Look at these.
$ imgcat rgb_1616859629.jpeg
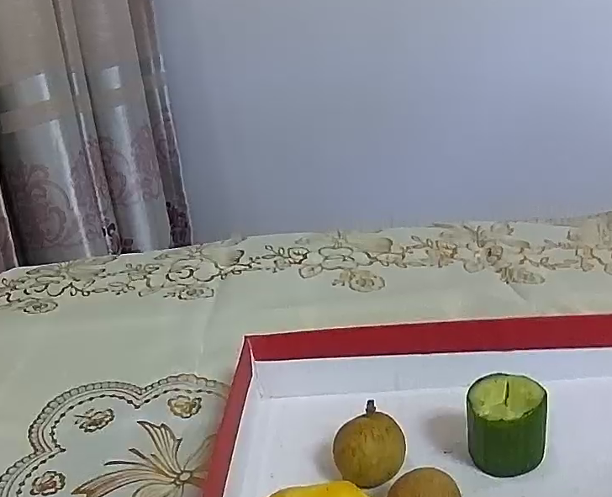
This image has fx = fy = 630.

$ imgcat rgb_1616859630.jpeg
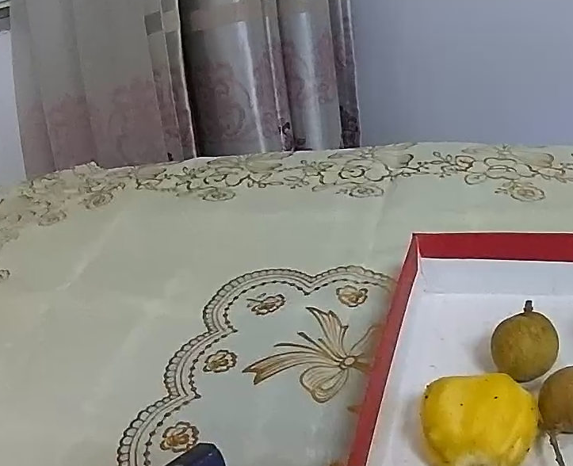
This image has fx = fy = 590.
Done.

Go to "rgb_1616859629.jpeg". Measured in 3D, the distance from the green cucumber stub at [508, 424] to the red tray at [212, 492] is 0.115 m.
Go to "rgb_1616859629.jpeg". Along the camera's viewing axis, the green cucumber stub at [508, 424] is 0.227 m out.
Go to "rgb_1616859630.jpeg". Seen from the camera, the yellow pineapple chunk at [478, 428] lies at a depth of 0.190 m.
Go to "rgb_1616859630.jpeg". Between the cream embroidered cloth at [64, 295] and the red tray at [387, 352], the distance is 0.246 m.
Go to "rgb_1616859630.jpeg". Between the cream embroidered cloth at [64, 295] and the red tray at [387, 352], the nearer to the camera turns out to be the red tray.
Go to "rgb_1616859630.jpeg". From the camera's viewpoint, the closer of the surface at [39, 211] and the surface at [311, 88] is the surface at [39, 211].
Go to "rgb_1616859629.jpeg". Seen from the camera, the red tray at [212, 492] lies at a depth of 0.207 m.
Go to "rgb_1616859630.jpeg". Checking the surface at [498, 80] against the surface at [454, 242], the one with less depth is the surface at [454, 242].
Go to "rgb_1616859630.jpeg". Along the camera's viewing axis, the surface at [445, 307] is 0.298 m out.
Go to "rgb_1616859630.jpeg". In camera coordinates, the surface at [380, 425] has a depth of 0.212 m.
